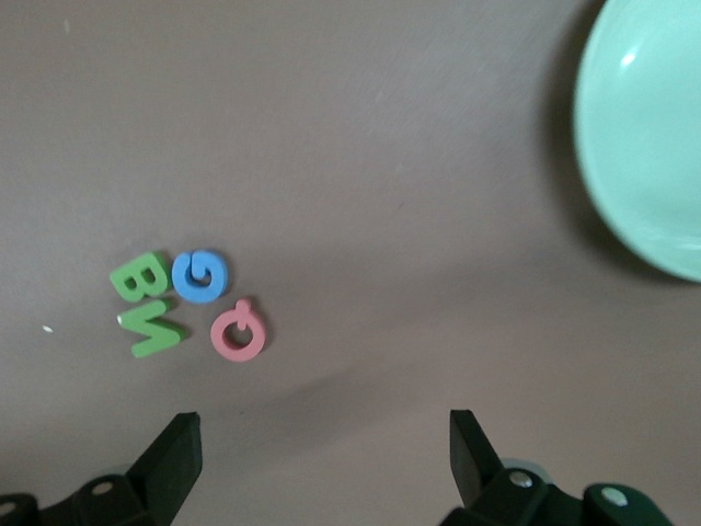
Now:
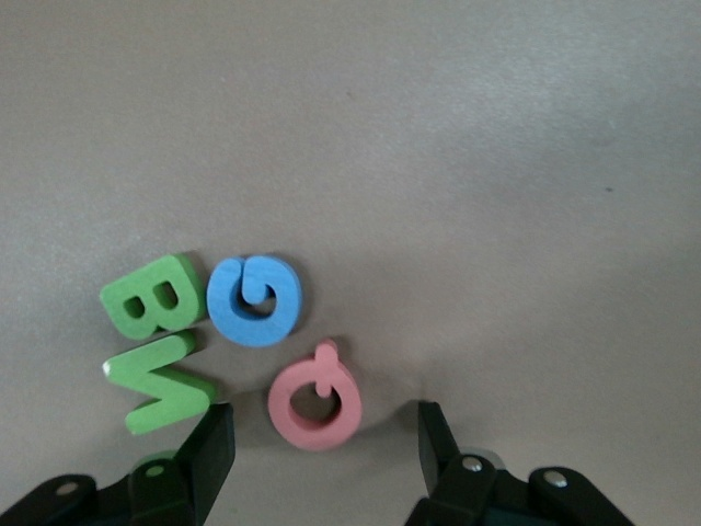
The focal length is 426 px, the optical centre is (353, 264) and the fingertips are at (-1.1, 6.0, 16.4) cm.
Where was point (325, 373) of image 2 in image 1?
[242, 317]
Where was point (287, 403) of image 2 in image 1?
[221, 335]
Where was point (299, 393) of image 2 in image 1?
[228, 329]
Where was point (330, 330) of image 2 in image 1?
[245, 292]
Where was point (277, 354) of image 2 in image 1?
[215, 307]
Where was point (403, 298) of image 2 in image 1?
[287, 273]
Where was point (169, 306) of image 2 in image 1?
[150, 282]
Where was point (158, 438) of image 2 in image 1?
[150, 360]
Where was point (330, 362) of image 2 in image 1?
[245, 310]
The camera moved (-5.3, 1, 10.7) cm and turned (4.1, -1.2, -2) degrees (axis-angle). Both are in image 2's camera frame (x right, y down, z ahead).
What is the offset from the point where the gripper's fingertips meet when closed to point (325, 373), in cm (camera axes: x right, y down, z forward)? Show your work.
In image 1: (242, 317)
Lens distortion: small
Without the rotation = (242, 317) rotated by (-4.1, 1.2, 2) degrees = (248, 344)
Shift in x = 248 − 325 = -77 px
Pixels from centre = 248 − 353 = -105 px
Depth = (focal length × move right − pixels from centre × move ahead) ÷ shift = (426 × (-5.3) − (-105) × 10.7) ÷ (-77) = (-2257.8 − (-1123.5)) ÷ (-77) = -1134.3 ÷ (-77) = 14.7 cm
Right of the camera = (x − centre x) × depth ÷ focal length = (325 − 353) × 14.7 ÷ 426 = -1.0 cm
Down from the camera = (y − centre y) × depth ÷ focal length = (373 − 264) × 14.7 ÷ 426 = 3.8 cm
From the fingertips = (right, down, depth) − fingertips = (-1.0, 3.8, 14.7) − (-1.1, 6.0, 16.4) = (0.1, -2.2, -1.7) cm
Is that point where the fingertips would close? no
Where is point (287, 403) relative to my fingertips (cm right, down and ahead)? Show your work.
In image 1: (221, 335)
Lens distortion: small
Without the rotation = (221, 335) rotated by (-4.1, 1.2, 2) degrees = (226, 362)
Shift in x = 226 − 287 = -61 px
Pixels from centre = 226 − 353 = -127 px
Depth = (focal length × move right − pixels from centre × move ahead) ÷ shift = (426 × (-5.3) − (-127) × 10.7) ÷ (-61) = (-2257.8 − (-1358.9)) ÷ (-61) = -898.9 ÷ (-61) = 14.7 cm
Right of the camera = (x − centre x) × depth ÷ focal length = (287 − 353) × 14.7 ÷ 426 = -2.3 cm
Down from the camera = (y − centre y) × depth ÷ focal length = (403 − 264) × 14.7 ÷ 426 = 4.8 cm
From the fingertips = (right, down, depth) − fingertips = (-2.3, 4.8, 14.7) − (-1.1, 6.0, 16.4) = (-1.2, -1.2, -1.7) cm
Is that point where the fingertips would close? maybe
